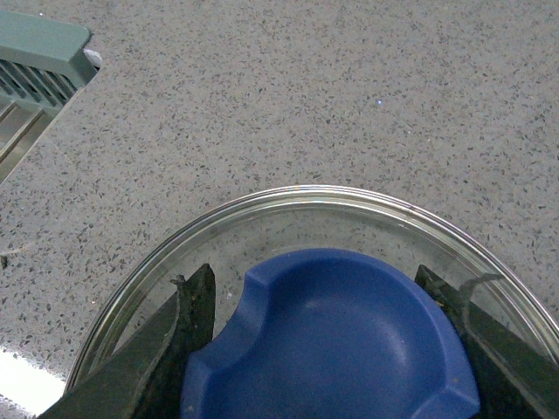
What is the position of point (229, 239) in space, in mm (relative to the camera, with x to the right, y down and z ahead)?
(-23, 11, 160)

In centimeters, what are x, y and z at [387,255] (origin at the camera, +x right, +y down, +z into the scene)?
(4.9, 1.8, 15.8)

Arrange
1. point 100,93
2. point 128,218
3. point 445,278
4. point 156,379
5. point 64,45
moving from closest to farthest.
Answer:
point 156,379 < point 445,278 < point 128,218 < point 100,93 < point 64,45

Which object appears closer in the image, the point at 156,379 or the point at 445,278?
the point at 156,379

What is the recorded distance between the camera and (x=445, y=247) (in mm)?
142

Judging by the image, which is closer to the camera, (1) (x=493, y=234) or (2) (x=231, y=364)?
(2) (x=231, y=364)

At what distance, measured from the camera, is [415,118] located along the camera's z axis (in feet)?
0.65

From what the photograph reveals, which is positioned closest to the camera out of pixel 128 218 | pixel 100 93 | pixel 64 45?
pixel 128 218

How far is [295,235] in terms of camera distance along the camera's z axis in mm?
167

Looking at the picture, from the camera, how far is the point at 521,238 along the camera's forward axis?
0.16 meters

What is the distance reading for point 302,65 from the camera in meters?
0.23

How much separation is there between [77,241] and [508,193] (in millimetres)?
216

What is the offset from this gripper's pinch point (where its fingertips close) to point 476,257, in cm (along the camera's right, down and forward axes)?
(6.5, -0.2, 3.0)

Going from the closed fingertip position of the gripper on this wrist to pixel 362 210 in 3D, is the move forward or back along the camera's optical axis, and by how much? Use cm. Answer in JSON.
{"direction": "forward", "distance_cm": 5.3}

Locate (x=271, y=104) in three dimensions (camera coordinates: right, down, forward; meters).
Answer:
(-0.005, -0.067, 0.210)

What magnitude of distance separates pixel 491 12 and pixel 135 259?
0.911 feet

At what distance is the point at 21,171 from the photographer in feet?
0.66

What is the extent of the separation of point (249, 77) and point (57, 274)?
0.515 feet

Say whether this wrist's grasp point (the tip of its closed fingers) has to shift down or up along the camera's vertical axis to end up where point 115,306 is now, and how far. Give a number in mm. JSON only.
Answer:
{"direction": "down", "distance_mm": 18}

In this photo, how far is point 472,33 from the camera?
0.23 metres

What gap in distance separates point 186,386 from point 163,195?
13.3cm

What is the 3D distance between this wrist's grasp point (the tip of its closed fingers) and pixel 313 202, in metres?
0.06

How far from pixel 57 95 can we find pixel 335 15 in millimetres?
241

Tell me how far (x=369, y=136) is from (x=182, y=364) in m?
0.16

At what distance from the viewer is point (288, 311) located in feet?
0.26

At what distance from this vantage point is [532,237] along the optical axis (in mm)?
159

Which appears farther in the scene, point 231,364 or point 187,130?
point 187,130
